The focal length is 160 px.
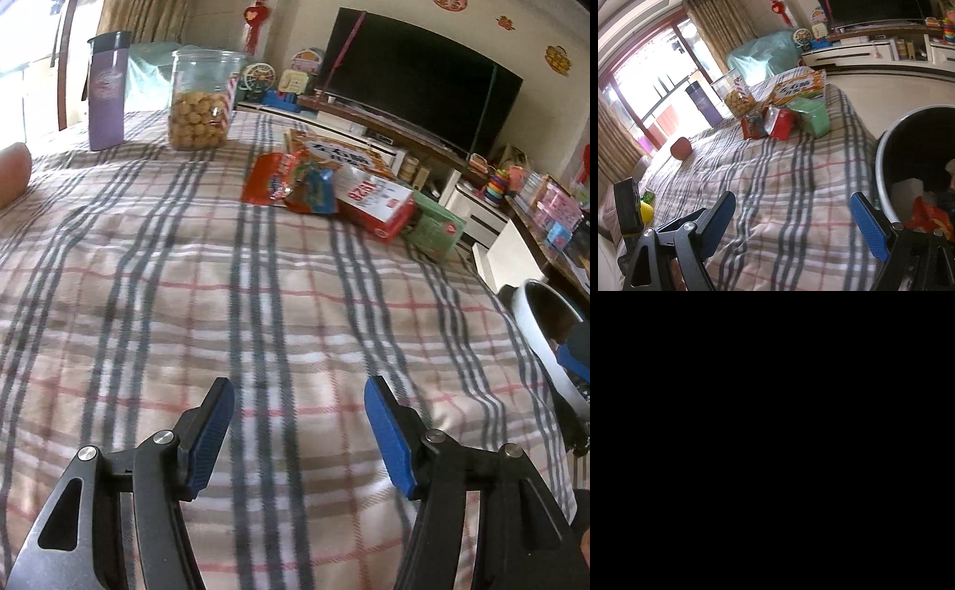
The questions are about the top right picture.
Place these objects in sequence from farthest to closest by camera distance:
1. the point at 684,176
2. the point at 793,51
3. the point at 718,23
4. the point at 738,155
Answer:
the point at 718,23
the point at 793,51
the point at 684,176
the point at 738,155

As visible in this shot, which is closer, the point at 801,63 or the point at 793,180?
the point at 793,180

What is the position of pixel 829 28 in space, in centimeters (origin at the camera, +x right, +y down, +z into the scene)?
(58.0, -136.4, 142.7)

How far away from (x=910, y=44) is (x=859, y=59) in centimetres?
58.6

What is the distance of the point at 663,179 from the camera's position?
0.527 meters

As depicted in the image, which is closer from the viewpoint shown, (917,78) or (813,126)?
(813,126)

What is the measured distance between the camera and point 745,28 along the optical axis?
2.266 meters

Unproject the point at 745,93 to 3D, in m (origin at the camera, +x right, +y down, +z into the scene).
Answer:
(-0.102, -0.164, 0.489)

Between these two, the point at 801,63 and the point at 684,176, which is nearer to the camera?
the point at 684,176

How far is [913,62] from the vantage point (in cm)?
88.7

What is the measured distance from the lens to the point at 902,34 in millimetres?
878

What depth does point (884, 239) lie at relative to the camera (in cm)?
5.5

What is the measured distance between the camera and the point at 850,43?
128.6 centimetres

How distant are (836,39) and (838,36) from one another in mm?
47

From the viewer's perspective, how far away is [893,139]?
15.3 centimetres

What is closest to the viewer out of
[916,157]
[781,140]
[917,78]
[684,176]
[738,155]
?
[916,157]

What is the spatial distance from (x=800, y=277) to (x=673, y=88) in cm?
421.5

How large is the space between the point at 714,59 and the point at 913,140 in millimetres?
2705

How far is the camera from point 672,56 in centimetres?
264.9

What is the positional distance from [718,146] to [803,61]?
185.5 cm

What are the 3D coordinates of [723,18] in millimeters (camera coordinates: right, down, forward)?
(-952, -2110, 1971)

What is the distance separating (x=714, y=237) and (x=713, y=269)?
0.159 meters

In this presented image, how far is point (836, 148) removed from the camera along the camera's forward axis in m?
0.203
